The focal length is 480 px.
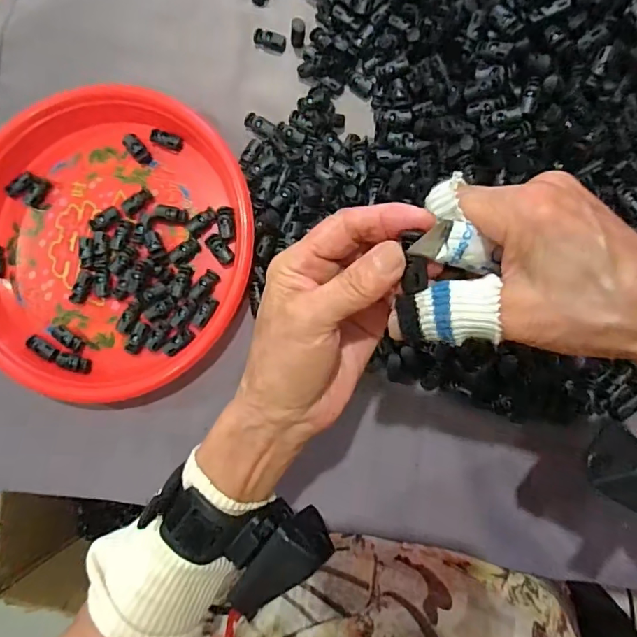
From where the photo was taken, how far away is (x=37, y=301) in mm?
418

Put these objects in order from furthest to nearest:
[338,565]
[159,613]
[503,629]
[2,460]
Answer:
1. [2,460]
2. [338,565]
3. [503,629]
4. [159,613]

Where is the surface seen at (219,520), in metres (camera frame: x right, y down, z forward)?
(-0.053, 0.109, 0.260)

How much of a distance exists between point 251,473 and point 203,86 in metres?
0.338

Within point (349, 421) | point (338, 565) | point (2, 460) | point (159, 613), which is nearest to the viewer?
point (159, 613)

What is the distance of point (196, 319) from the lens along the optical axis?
1.306ft

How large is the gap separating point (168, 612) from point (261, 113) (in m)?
0.373

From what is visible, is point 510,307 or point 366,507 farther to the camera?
point 366,507

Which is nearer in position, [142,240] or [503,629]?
[503,629]

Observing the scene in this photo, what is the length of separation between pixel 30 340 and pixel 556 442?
0.436 metres

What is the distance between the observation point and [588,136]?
1.144ft

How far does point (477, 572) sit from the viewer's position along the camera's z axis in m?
0.368

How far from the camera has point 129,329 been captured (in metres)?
0.403

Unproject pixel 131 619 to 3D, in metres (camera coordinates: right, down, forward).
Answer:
(-0.105, 0.168, 0.270)

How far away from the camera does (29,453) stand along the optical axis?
1.419 ft

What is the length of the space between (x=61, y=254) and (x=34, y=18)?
215 millimetres

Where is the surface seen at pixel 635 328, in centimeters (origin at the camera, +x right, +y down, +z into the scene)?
(12.0, 0.4, 18.4)

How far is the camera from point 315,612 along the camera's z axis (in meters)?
0.336

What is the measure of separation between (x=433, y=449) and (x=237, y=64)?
14.39 inches

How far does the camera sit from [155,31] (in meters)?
0.424

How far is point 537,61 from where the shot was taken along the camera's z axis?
0.341m

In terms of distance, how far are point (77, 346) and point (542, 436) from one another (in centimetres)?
38.5
